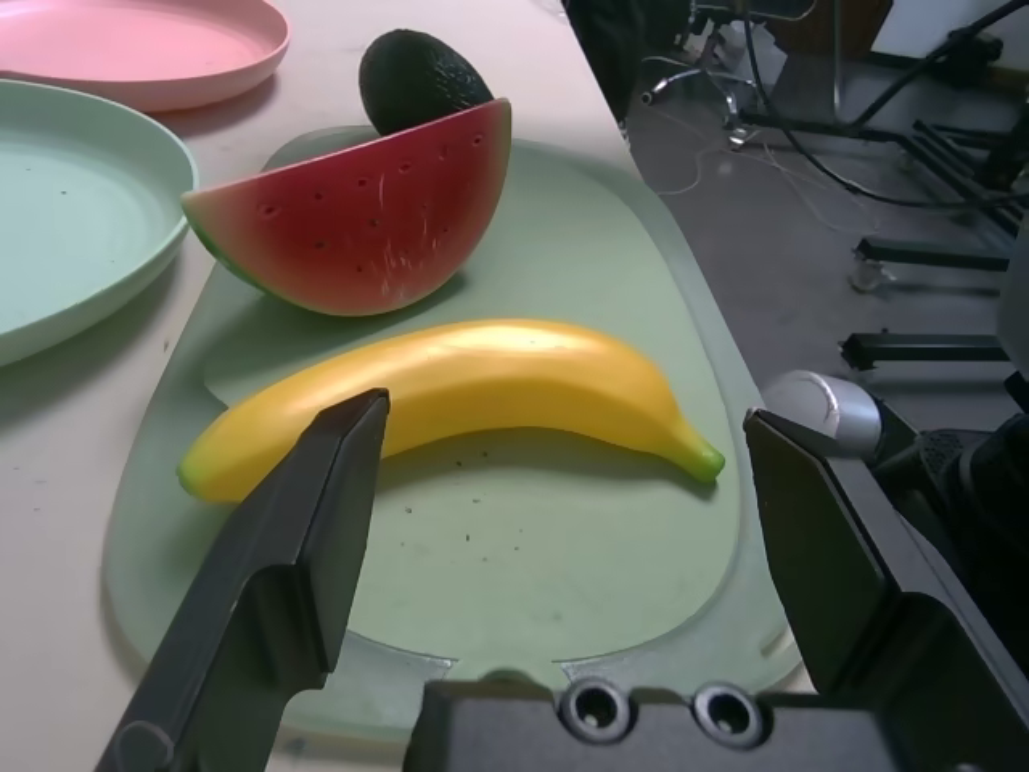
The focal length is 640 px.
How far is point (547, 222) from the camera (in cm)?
32.2
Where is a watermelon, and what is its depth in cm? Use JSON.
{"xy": [351, 232], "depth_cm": 22.4}
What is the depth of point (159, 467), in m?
0.191
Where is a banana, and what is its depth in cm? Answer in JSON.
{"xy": [491, 373], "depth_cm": 19.7}
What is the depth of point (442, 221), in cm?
24.9
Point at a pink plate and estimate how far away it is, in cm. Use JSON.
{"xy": [148, 55], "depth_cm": 38.7}
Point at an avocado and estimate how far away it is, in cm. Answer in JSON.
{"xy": [415, 81], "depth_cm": 28.8}
